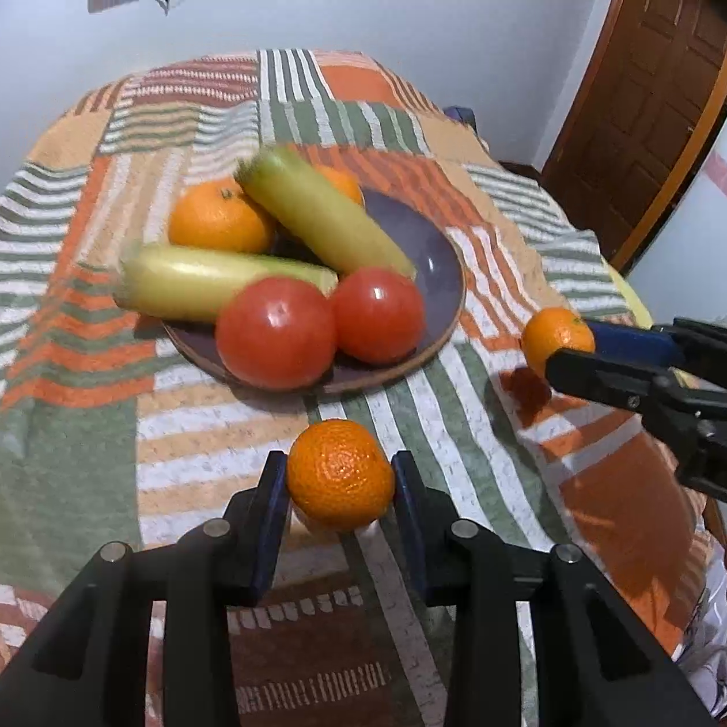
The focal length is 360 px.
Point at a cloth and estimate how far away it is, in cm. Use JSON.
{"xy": [71, 438], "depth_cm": 13.6}
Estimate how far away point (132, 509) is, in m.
0.125
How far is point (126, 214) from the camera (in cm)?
23.8
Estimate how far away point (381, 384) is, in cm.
17.8
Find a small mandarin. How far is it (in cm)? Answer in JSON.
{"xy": [340, 474], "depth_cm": 9.9}
